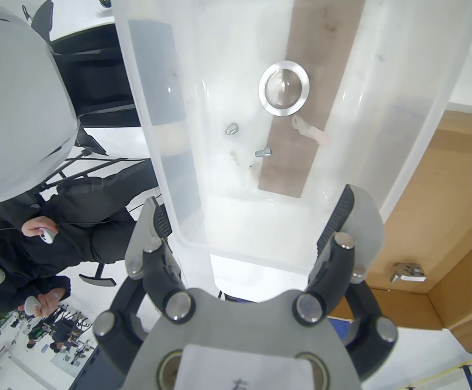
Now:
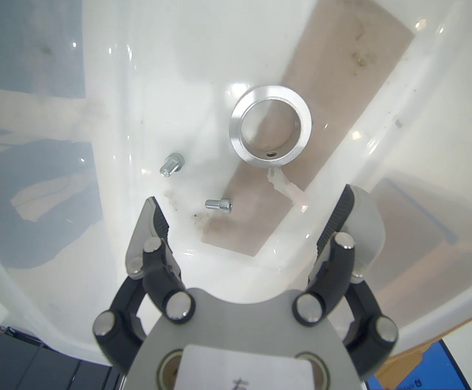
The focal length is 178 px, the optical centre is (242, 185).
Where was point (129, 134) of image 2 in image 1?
[206, 117]
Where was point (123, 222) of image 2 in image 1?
[207, 179]
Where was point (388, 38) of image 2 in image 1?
[345, 7]
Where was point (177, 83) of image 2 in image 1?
[227, 80]
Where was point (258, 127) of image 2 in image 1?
[278, 91]
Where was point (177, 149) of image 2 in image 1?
[233, 119]
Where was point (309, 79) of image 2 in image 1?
[302, 51]
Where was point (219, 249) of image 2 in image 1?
[272, 194]
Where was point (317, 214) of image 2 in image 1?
[343, 148]
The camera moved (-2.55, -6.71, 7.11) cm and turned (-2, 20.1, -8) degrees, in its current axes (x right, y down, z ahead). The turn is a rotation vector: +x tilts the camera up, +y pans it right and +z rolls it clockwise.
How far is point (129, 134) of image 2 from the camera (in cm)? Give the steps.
Same point in image 1: (206, 117)
Lens distortion: too large to triangulate
Depth by eye ≈ 11.9 cm
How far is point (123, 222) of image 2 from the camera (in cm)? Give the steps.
Same point in image 1: (207, 179)
Lens distortion: too large to triangulate
Depth by eye ≈ 16.4 cm
